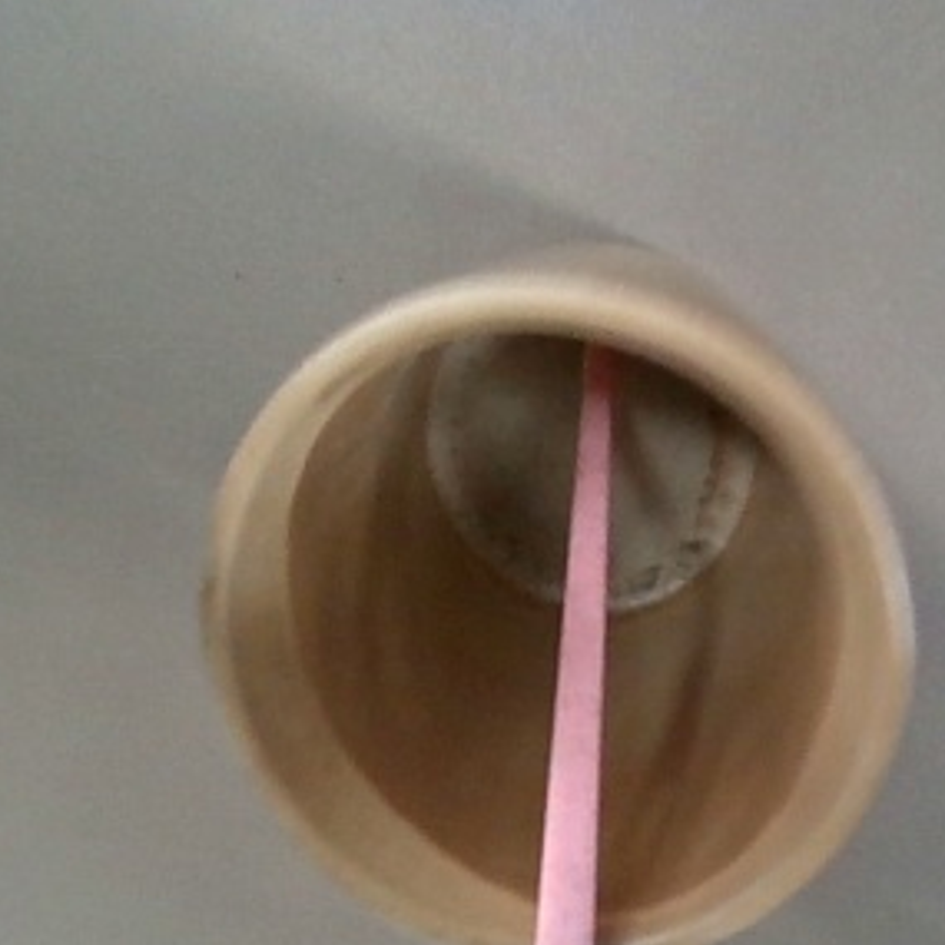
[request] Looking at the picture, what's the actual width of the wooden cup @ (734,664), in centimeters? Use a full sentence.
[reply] The true width of the wooden cup @ (734,664) is 7.9 cm.
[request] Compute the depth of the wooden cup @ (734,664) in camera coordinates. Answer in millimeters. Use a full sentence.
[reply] Looking through the camera, the wooden cup @ (734,664) is about 207 mm away.
